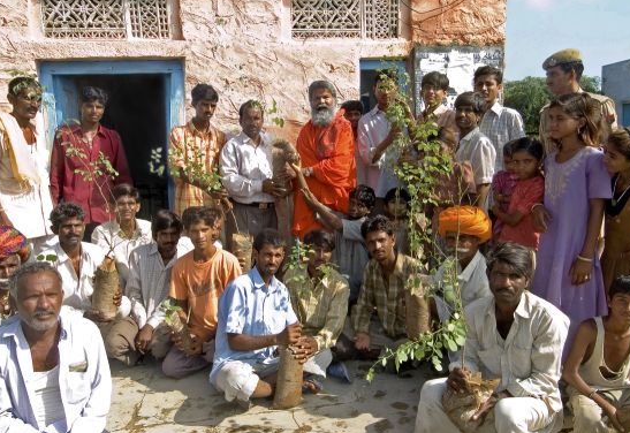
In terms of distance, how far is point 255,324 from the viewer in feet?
12.3

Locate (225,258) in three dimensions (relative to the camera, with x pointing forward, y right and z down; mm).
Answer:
(4164, -655, 306)

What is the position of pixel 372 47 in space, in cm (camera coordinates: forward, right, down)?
(599, 60, -177)

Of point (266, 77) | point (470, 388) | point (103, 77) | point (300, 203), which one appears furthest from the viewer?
point (103, 77)

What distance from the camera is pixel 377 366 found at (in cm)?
423

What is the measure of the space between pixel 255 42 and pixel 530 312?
13.0ft

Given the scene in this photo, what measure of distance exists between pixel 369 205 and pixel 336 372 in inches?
56.5

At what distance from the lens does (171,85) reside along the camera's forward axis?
19.1 ft

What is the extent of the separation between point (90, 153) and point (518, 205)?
352 cm

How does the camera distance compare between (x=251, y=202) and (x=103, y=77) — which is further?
(x=103, y=77)

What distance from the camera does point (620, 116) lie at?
20391mm

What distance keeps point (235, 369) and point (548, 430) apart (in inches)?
72.2

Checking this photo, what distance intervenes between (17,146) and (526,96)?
26.6 metres

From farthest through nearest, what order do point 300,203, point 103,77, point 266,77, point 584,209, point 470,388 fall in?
1. point 103,77
2. point 266,77
3. point 300,203
4. point 584,209
5. point 470,388

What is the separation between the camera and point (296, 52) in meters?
5.89

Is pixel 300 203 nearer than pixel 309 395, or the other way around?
pixel 309 395

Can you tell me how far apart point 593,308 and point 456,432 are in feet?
4.03

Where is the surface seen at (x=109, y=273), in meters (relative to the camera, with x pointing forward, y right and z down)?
(3.98, -1.43, 0.40)

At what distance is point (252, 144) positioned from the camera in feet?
16.3

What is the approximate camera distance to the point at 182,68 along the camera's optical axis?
5.78 m

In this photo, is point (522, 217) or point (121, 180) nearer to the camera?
point (522, 217)

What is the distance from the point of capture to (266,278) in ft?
12.4

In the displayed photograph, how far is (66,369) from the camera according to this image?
2673 millimetres
